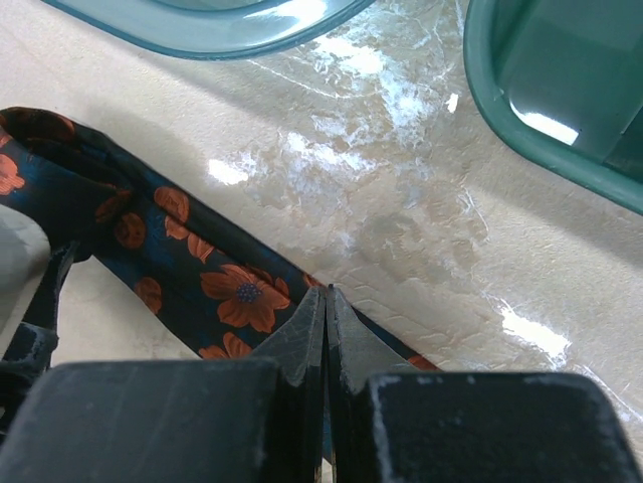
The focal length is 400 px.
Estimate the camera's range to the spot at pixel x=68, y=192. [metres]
0.167 metres

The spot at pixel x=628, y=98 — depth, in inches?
5.6 inches

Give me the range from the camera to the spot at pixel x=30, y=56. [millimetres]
217 millimetres

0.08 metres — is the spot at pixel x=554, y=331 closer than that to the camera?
no

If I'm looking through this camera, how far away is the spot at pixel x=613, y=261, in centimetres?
15.6 centimetres

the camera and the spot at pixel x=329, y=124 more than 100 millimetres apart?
yes

